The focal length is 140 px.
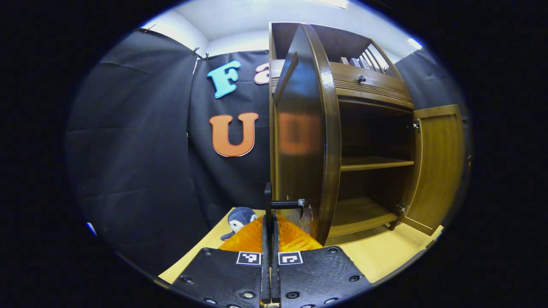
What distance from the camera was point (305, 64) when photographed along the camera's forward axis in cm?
12.1

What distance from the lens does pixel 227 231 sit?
0.50 meters

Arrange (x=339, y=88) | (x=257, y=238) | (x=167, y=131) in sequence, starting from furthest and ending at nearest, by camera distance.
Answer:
(x=167, y=131)
(x=339, y=88)
(x=257, y=238)

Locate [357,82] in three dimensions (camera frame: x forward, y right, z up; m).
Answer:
(0.280, 0.241, 0.235)

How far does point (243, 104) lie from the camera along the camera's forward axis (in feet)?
2.49

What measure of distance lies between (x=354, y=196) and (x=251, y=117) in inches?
30.04

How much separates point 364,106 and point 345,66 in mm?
151

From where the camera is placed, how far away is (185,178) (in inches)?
27.00

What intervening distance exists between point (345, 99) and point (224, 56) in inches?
38.94

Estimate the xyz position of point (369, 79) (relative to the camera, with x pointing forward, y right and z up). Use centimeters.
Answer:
(27.3, 29.6, 26.4)

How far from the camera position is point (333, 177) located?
0.362 feet

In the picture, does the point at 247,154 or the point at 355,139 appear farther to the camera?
the point at 247,154

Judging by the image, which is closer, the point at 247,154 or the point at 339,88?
the point at 339,88

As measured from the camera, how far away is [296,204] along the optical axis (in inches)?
5.19

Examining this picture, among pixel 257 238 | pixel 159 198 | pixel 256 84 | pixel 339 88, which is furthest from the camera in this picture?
pixel 256 84

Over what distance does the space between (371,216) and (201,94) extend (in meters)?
1.21

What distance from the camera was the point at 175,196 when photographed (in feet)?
1.95

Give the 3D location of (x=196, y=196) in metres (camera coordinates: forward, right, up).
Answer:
(0.748, -0.481, -0.293)

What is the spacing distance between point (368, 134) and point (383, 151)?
4.95 inches

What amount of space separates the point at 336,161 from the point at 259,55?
1034 mm

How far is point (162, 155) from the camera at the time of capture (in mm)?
541

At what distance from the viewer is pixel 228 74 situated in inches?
29.19

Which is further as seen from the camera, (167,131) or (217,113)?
(217,113)
